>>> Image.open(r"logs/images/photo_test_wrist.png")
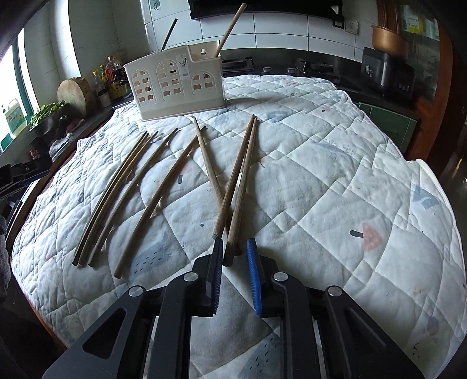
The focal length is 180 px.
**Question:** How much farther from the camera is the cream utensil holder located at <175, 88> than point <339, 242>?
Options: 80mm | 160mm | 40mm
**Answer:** 160mm

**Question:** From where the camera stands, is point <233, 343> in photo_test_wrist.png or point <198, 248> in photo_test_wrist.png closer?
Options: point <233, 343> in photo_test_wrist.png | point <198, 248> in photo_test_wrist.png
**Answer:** point <233, 343> in photo_test_wrist.png

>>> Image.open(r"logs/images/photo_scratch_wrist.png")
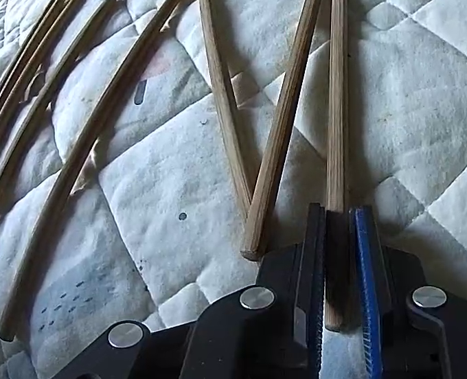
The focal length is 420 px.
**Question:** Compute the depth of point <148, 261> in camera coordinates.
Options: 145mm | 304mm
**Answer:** 145mm

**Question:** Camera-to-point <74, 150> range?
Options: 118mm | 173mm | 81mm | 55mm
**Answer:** 173mm

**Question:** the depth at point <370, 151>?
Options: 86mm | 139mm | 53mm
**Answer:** 139mm

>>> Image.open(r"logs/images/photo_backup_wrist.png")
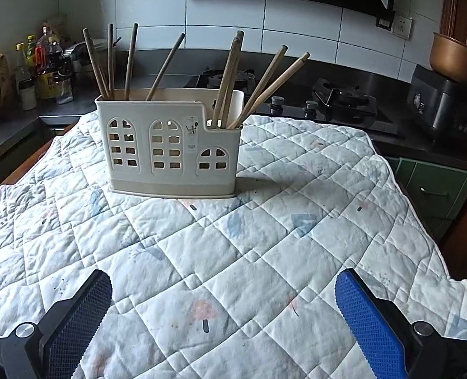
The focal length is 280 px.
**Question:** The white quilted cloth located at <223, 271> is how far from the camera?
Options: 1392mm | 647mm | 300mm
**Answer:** 300mm

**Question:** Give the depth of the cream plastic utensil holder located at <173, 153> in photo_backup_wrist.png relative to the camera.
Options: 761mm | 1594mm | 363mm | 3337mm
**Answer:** 363mm

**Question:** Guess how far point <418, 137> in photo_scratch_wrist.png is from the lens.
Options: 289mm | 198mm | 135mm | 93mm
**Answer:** 135mm

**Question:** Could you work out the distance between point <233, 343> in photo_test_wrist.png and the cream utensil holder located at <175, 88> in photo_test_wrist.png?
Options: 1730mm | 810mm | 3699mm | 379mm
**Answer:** 379mm

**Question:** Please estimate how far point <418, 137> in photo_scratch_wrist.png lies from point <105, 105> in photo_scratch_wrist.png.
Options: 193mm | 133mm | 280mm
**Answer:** 133mm

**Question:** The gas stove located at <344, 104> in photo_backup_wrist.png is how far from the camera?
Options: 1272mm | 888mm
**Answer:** 888mm

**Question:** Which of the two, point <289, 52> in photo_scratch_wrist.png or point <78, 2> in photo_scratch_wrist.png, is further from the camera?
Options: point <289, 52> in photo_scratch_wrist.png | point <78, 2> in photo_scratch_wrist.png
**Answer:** point <78, 2> in photo_scratch_wrist.png

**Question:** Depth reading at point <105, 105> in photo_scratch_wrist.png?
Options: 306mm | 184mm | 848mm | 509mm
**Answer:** 184mm

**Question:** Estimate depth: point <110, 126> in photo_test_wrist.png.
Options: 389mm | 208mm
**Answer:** 389mm

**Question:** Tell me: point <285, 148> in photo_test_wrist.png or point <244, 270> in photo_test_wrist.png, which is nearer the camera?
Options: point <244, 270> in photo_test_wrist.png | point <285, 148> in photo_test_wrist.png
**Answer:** point <244, 270> in photo_test_wrist.png

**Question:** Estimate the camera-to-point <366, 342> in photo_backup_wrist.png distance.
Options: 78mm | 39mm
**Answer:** 78mm

